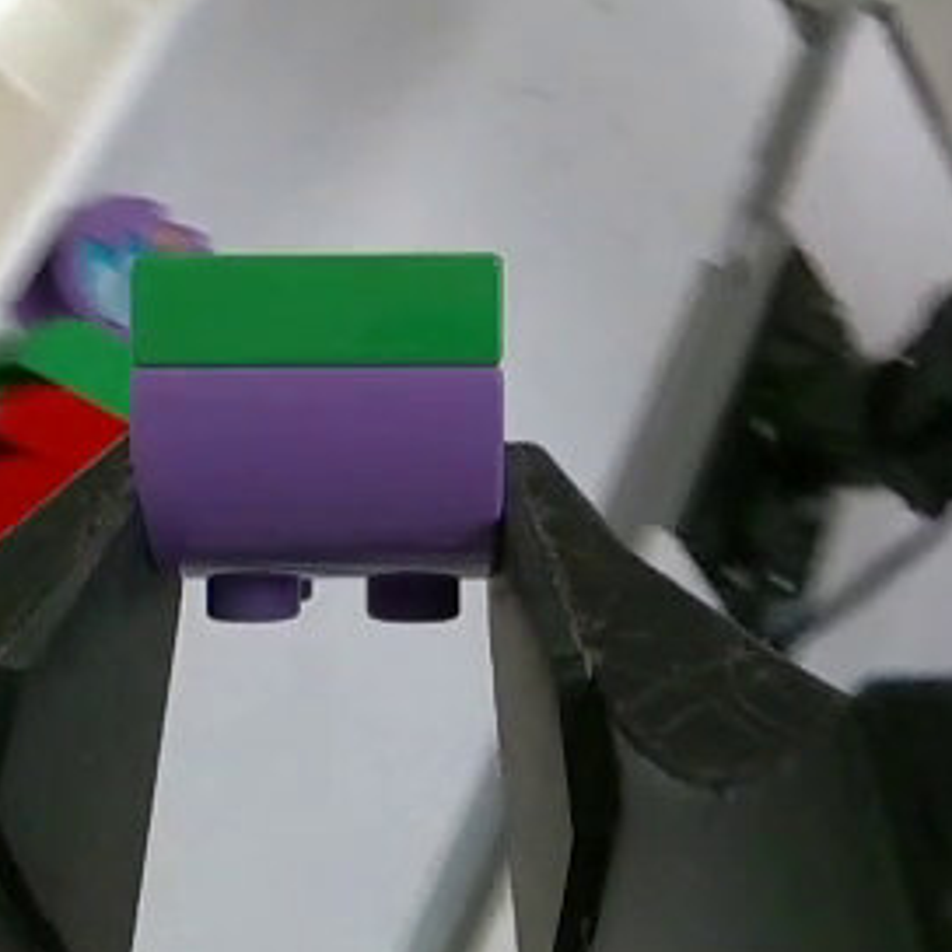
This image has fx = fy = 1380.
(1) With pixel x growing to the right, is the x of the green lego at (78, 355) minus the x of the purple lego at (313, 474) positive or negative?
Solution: negative
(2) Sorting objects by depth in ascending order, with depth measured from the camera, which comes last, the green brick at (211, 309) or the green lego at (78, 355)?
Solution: the green lego
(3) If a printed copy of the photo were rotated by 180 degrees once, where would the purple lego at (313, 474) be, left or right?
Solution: right
